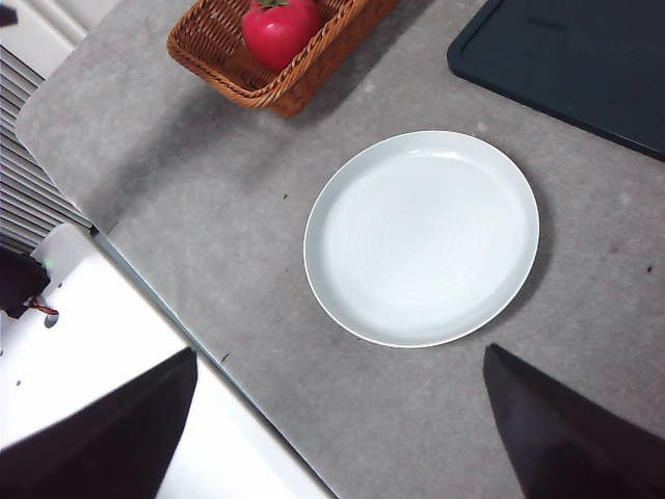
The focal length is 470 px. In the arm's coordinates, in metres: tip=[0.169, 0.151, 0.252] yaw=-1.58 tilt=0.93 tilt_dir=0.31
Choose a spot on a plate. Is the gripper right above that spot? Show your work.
Plate: at (421, 234)
Going straight down, the gripper lands at: (473, 446)
Error right in the image ~ -0.019 m
Error up in the image ~ 0.158 m
Image right, in the arm's axes = (cos(yaw), sin(yaw)) = (cos(-1.58), sin(-1.58)) = (-0.009, -1.000)
Image up, in the arm's axes = (-sin(yaw), cos(yaw)) = (1.000, -0.009)
Move = error right * image right + error up * image up = -0.019 * (-0.009, -1.000) + 0.158 * (1.000, -0.009) = (0.158, 0.018) m
Target = tip + move = (0.169, 0.151) + (0.158, 0.018) = (0.327, 0.169) m
Distance to move = sqrt(0.158**2 + 0.018**2) = 0.159 m
Lined up (within 0.02 m)? 0.159 >= 0.02, so no
